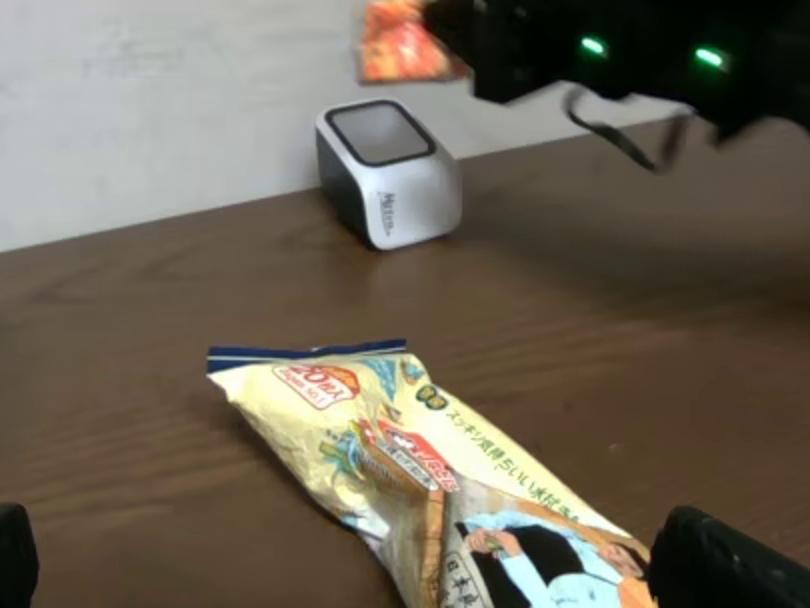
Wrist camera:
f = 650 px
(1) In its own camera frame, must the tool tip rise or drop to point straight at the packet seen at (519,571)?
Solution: Down
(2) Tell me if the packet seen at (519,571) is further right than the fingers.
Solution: Yes
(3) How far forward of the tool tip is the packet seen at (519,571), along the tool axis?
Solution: Approx. 7.6 cm
